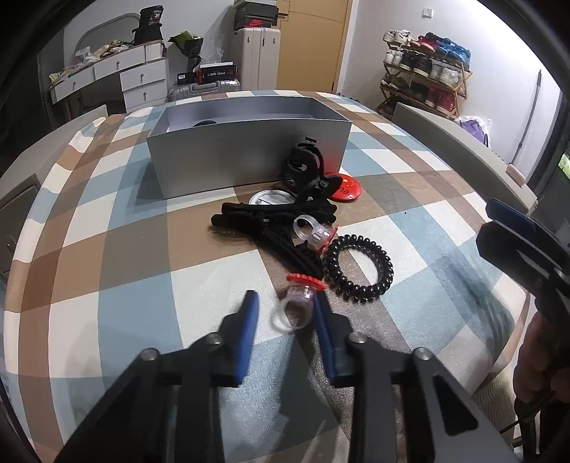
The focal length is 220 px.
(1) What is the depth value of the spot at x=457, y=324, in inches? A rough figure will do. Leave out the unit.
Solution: 5
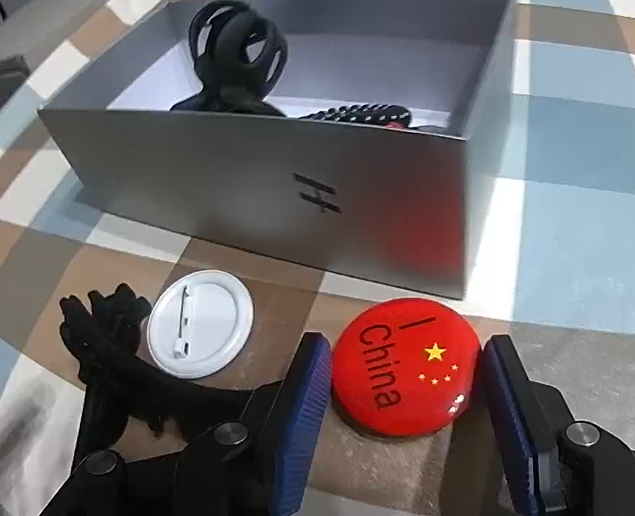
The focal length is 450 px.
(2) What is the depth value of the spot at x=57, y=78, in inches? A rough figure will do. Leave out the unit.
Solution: 14
